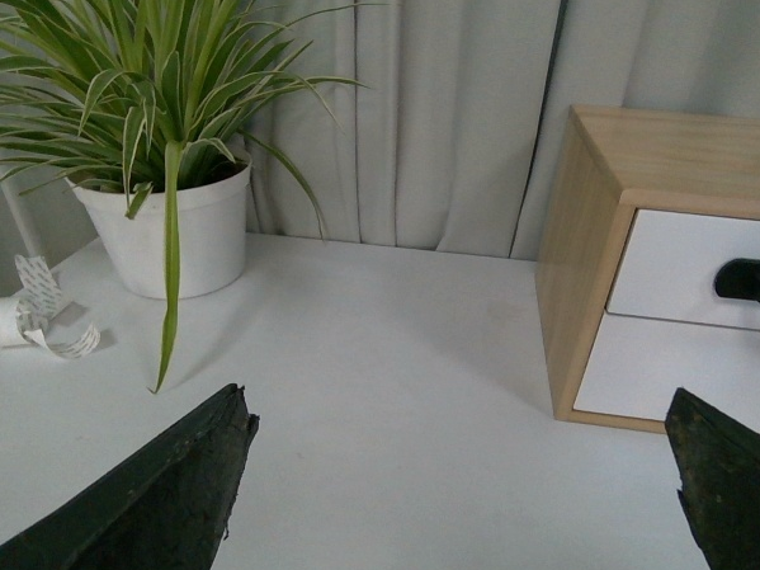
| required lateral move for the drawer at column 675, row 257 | right |
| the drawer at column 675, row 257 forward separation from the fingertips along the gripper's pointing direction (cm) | 23.2 |
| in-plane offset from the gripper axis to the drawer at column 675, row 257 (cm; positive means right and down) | [17.2, 6.9] |
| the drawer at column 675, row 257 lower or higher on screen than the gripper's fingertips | higher |
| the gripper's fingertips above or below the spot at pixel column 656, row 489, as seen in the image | above |
